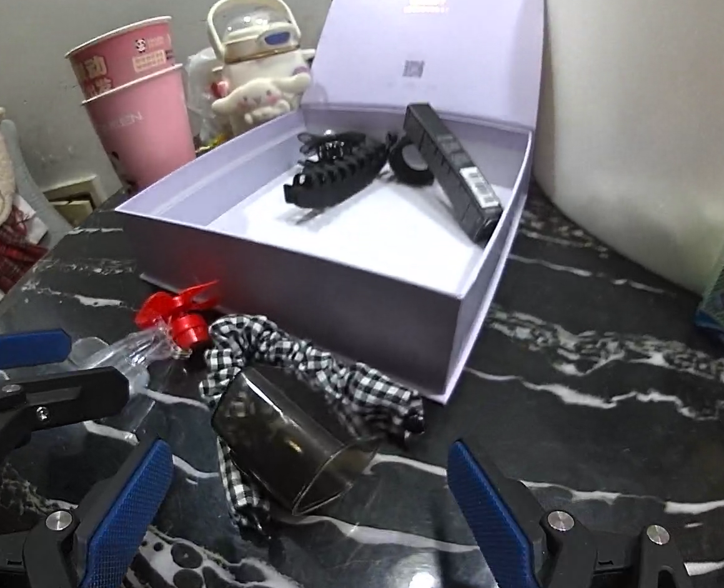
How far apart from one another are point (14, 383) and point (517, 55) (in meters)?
0.386

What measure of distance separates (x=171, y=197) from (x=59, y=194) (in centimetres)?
94.3

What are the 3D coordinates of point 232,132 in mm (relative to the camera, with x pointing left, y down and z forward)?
(132, -176, 369)

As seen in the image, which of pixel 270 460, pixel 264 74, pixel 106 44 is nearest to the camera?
pixel 270 460

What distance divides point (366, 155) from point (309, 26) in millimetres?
384

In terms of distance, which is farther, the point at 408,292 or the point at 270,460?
the point at 408,292

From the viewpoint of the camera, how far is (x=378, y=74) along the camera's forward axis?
12.47 inches

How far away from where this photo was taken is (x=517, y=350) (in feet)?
0.594

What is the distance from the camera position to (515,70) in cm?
26.7

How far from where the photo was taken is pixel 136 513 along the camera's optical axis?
73mm

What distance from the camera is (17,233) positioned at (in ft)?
2.023

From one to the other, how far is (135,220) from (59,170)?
0.957 meters

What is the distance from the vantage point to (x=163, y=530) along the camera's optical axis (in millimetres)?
116

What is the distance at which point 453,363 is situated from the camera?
0.158m

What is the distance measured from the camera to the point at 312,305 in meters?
0.166

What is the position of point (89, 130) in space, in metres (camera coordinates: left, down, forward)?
(0.629, -0.416, 0.693)

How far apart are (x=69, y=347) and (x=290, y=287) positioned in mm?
127

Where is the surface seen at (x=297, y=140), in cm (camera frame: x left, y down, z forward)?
(6.0, -15.3, 35.6)

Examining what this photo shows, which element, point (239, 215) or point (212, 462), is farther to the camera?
point (239, 215)

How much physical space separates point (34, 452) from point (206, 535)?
0.117m

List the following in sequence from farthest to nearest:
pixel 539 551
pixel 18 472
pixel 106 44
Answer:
1. pixel 106 44
2. pixel 18 472
3. pixel 539 551

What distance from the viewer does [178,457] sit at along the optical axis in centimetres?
14.2

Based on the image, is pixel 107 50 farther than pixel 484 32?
No
